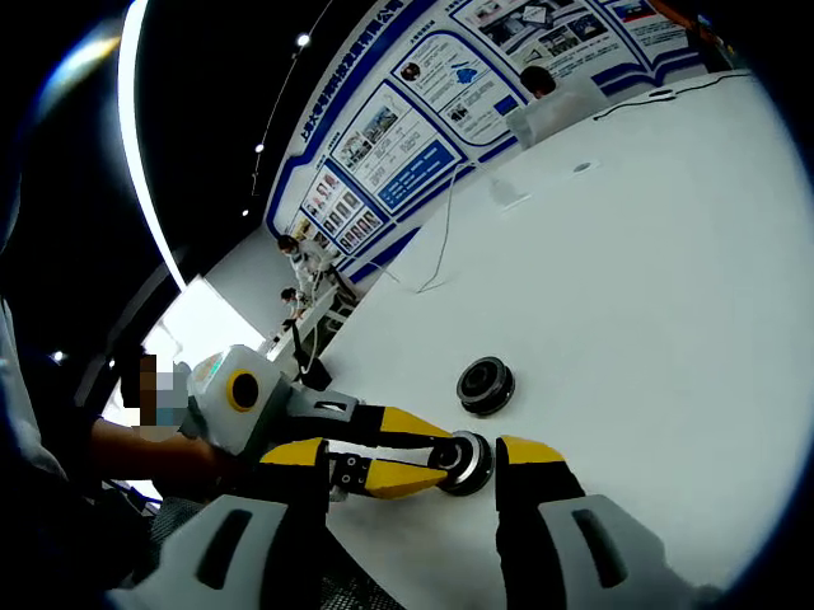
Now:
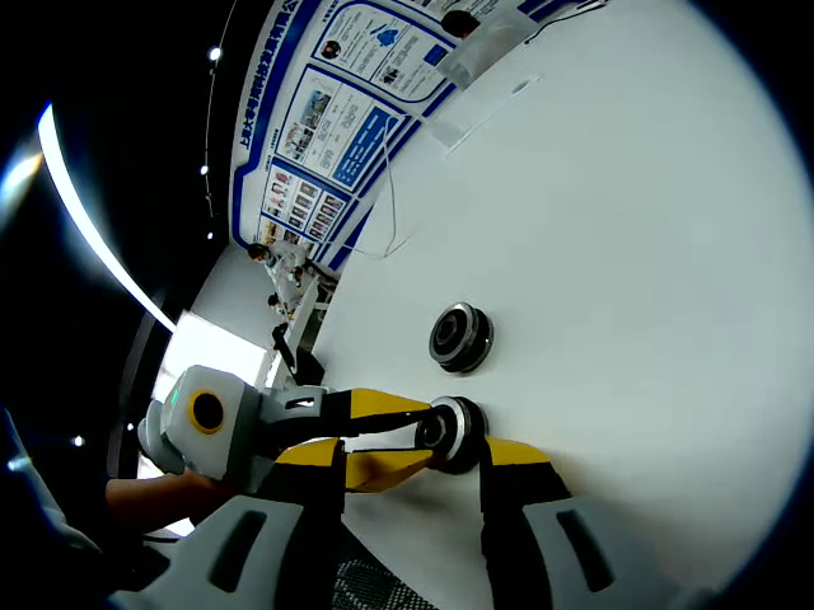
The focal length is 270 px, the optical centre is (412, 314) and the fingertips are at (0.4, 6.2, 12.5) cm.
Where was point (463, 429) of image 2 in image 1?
[477, 461]
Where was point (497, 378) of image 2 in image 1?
[513, 425]
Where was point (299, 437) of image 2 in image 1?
[310, 434]
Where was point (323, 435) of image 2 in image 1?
[342, 439]
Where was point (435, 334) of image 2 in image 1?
[465, 378]
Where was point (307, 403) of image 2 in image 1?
[337, 407]
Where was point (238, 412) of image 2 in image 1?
[269, 399]
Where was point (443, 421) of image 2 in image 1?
[460, 450]
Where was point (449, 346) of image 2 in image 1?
[477, 390]
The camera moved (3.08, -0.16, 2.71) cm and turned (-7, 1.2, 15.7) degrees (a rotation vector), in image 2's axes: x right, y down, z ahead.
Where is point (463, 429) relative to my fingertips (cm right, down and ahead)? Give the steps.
Same point in image 1: (477, 461)
Lens distortion: too large to triangulate
Estimated depth: about 12.1 cm
Right of the camera: about 2.5 cm
Down from the camera: about 5.6 cm
Offset = (right, down, depth) - fingertips = (2.5, 5.6, 12.1) - (0.4, 6.2, 12.5) = (2.1, -0.6, -0.4) cm
Is that point where the fingertips would close? maybe
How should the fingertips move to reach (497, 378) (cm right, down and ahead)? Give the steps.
Same point in image 1: (513, 425)
Lens distortion: too large to triangulate
Estimated depth: about 14.3 cm
Right of the camera: about 4.8 cm
Down from the camera: about 3.6 cm
Offset = (right, down, depth) - fingertips = (4.8, 3.6, 14.3) - (0.4, 6.2, 12.5) = (4.4, -2.6, 1.8) cm
Is that point where the fingertips would close? no
